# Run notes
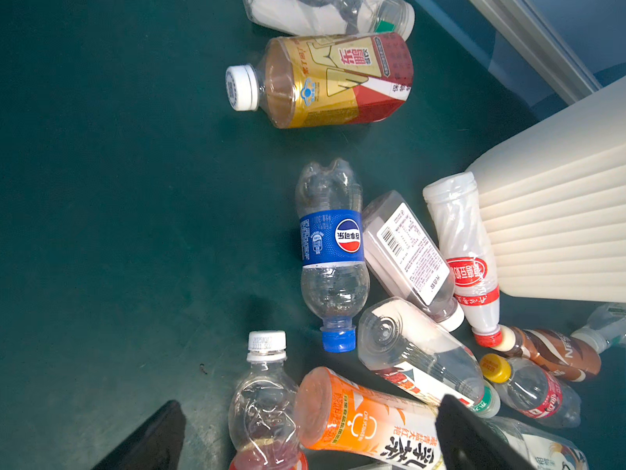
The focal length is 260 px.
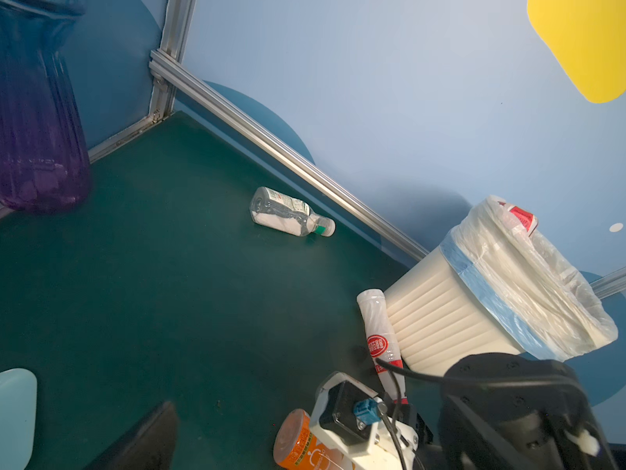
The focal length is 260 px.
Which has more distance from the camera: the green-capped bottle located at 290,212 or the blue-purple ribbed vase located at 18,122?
The green-capped bottle

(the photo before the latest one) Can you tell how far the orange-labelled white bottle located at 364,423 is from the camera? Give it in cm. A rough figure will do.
19cm

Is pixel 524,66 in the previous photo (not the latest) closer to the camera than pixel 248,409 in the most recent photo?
No

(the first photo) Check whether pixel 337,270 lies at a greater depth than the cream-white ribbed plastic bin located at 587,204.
No

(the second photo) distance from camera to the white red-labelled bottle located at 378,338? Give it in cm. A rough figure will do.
46cm

